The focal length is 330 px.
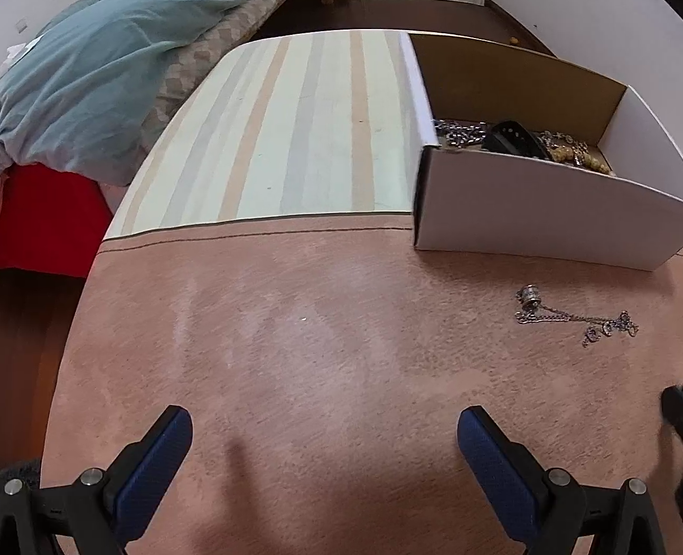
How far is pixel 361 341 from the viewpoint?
0.483ft

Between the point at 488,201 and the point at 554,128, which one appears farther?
the point at 554,128

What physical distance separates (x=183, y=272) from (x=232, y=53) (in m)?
0.319

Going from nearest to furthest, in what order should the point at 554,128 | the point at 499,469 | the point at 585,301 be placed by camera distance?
the point at 499,469
the point at 585,301
the point at 554,128

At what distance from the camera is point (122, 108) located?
0.797 feet

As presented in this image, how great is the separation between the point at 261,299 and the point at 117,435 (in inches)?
4.58

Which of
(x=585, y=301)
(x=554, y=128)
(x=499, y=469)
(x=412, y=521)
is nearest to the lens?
(x=499, y=469)

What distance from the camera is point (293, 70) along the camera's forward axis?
0.269m

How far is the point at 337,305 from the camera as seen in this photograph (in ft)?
0.513

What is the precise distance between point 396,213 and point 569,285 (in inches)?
4.19

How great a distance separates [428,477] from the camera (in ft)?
0.382

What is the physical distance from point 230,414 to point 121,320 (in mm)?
96

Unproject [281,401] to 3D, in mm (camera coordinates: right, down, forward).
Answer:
(-27, 56, 138)

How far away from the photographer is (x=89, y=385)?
148mm

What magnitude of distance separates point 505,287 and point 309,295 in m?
0.100

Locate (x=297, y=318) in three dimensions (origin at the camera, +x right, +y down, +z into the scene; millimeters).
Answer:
(-21, 20, 155)

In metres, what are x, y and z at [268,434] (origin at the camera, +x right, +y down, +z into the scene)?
(-0.033, 0.070, 0.131)

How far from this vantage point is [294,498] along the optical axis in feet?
0.384

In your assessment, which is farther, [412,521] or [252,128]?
[252,128]

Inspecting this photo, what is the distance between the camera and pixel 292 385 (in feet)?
0.462

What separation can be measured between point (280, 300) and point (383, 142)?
127 millimetres

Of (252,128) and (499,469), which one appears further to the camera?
(252,128)

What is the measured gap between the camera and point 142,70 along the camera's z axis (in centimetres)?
25.5
